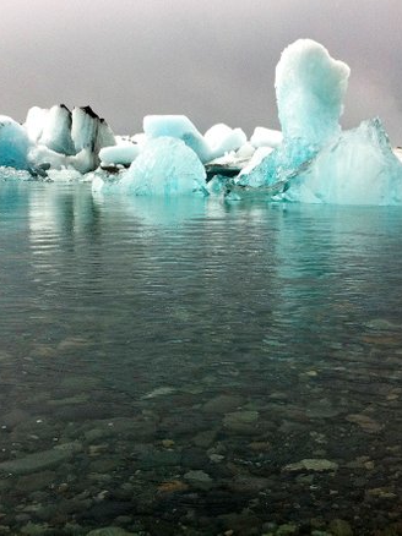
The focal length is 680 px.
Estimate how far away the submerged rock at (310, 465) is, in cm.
261.3
